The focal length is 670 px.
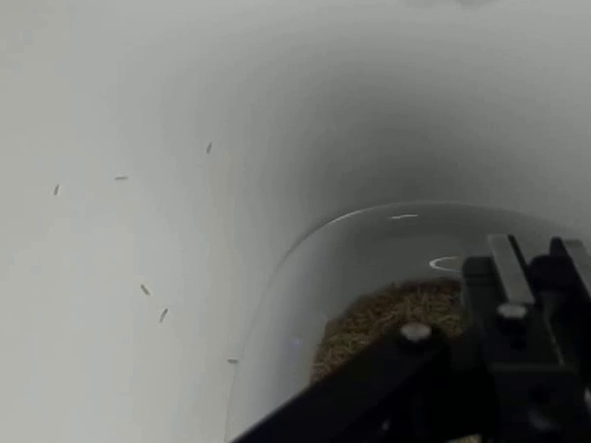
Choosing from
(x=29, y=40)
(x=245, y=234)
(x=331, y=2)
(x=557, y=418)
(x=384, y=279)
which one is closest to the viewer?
(x=557, y=418)

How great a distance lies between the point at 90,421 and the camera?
382mm

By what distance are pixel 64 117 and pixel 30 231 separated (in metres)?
0.075

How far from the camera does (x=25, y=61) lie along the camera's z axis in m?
0.469

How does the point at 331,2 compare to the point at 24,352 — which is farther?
the point at 331,2

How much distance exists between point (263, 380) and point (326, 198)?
0.353 ft

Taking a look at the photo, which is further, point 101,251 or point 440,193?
point 101,251

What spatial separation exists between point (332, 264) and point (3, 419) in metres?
0.193

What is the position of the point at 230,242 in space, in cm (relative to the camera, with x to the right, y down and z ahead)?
(-3.6, 1.2, 39.9)

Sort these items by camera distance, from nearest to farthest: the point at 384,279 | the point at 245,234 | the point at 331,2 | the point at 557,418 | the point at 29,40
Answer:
the point at 557,418, the point at 384,279, the point at 245,234, the point at 331,2, the point at 29,40

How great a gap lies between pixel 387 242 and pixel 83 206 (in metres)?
0.183

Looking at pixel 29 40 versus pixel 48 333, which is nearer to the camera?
pixel 48 333

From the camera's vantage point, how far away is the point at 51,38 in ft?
1.546

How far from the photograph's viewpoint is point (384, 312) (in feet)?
1.200

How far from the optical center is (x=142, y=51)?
0.454 meters

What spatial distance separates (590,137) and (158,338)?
27.2 centimetres

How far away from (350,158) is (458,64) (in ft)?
0.298

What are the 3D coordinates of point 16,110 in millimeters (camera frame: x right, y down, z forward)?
(-172, -70, 457)

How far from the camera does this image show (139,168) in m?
0.427

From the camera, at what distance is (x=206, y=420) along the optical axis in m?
0.369

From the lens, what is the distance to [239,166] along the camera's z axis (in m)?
0.413

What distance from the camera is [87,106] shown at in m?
0.448

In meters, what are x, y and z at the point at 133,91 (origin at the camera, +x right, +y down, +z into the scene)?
(-0.100, -0.082, 0.445)
